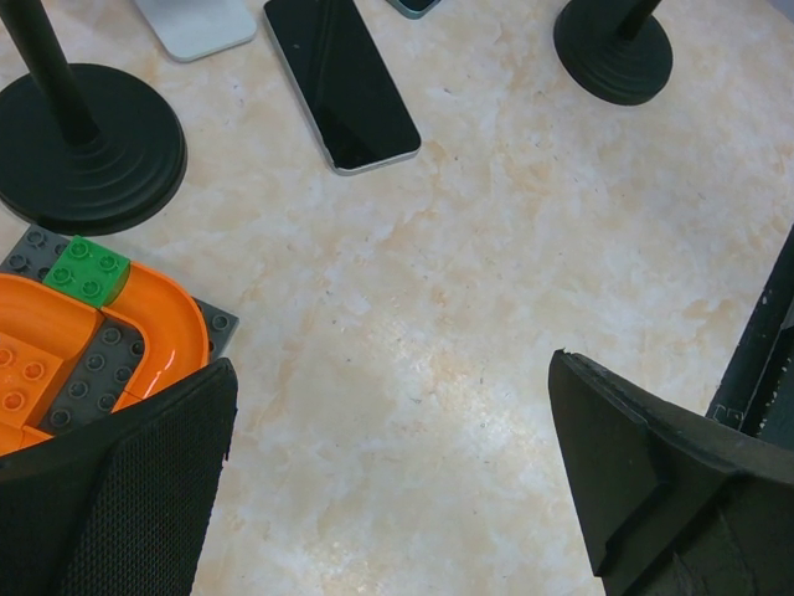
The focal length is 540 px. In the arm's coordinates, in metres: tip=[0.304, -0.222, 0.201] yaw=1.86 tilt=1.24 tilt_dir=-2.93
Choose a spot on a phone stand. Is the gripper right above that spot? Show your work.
Phone stand: at (82, 142)
Going straight down, the gripper lands at: (330, 437)
Gap right in the image ≈ -0.157 m
Gap up in the image ≈ 0.159 m
Image right, in the arm's axes = (cos(yaw), sin(yaw)) = (cos(1.86), sin(1.86)) = (-0.285, 0.958)
Image up, in the arm's axes = (-sin(yaw), cos(yaw)) = (-0.958, -0.285)
Move = gap right × image right + gap up × image up = -0.157 × (-0.285, 0.958) + 0.159 × (-0.958, -0.285) = (-0.108, -0.196) m
Goal = tip + move = (0.304, -0.222) + (-0.108, -0.196) = (0.196, -0.418) m
Distance to move = √((-0.108)² + (-0.196)²) = 0.224 m
Lined up (within 0.02 m)? 0.224 ≥ 0.02, so no
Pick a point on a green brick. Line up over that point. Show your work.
Green brick: at (89, 270)
Going straight down, the gripper lands at: (330, 437)
Gap right in the image ≈ -0.136 m
Gap up in the image ≈ 0.078 m
Image right, in the arm's axes = (cos(yaw), sin(yaw)) = (cos(1.86), sin(1.86)) = (-0.285, 0.958)
Image up, in the arm's axes = (-sin(yaw), cos(yaw)) = (-0.958, -0.285)
Move = gap right × image right + gap up × image up = -0.136 × (-0.285, 0.958) + 0.078 × (-0.958, -0.285) = (-0.036, -0.153) m
Goal = tip + move = (0.304, -0.222) + (-0.036, -0.153) = (0.268, -0.375) m
Distance to move = √((-0.036)² + (-0.153)²) = 0.157 m
Lined up already (within 0.02 m)? 0.157 ≥ 0.02, so no
